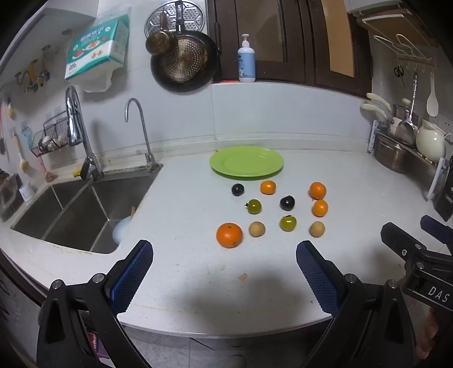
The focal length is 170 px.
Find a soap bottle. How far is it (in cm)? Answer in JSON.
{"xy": [246, 61], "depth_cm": 46.0}
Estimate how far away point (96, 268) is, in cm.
22.8
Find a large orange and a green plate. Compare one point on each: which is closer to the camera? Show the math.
Large orange: pixel (229, 235), depth ≈ 25.9 cm
Green plate: pixel (246, 161), depth ≈ 52.8 cm
Compare the depths: 25.9 < 52.8
Closer: large orange
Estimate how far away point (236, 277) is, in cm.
22.7
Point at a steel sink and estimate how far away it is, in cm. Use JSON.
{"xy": [85, 209], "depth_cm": 51.4}
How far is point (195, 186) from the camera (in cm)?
43.7
